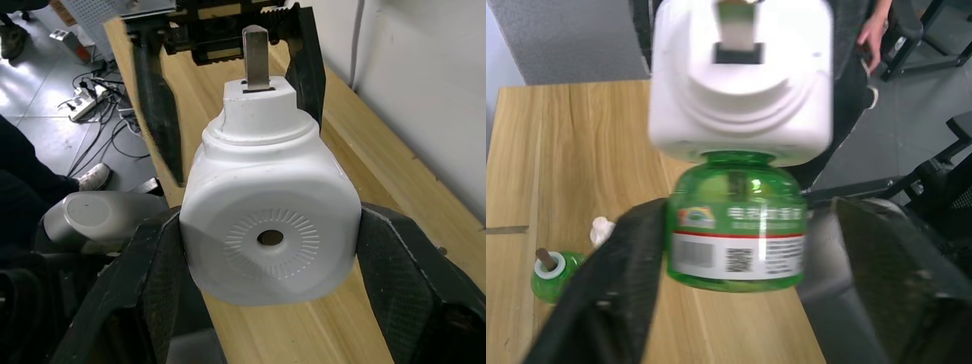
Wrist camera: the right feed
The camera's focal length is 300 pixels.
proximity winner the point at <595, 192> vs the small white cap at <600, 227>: the small white cap at <600, 227>
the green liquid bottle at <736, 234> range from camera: 7.5 cm
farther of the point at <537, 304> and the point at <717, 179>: the point at <537, 304>
